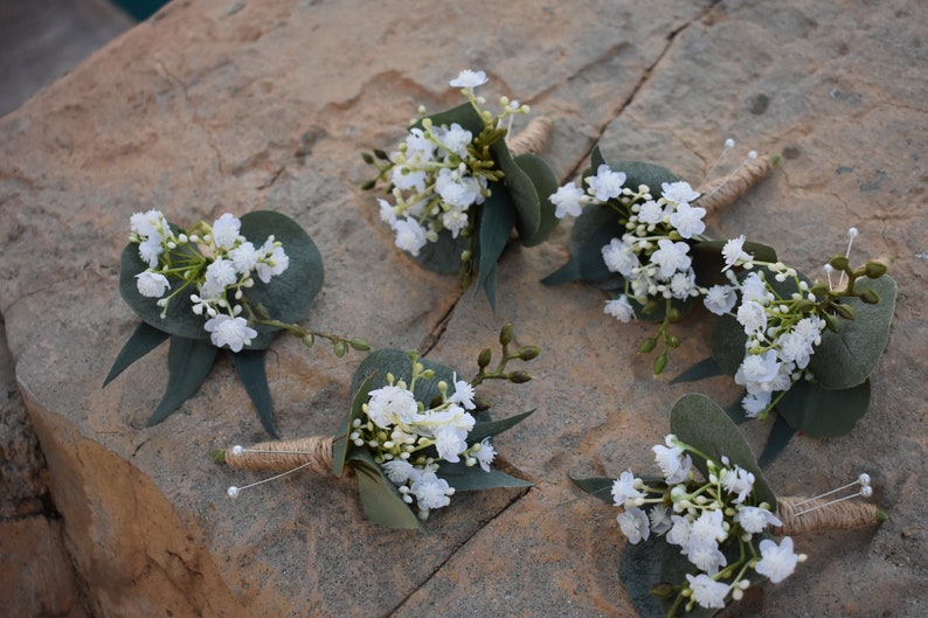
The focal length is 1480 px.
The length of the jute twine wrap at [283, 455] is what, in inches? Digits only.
1.8
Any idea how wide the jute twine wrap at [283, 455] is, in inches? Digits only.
0.5
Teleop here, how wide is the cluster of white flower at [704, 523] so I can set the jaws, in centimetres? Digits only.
7.5
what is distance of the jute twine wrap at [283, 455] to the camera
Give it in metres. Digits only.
0.630
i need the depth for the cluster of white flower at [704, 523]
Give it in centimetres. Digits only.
57.5
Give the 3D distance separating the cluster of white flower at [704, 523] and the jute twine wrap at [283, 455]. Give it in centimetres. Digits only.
18.0
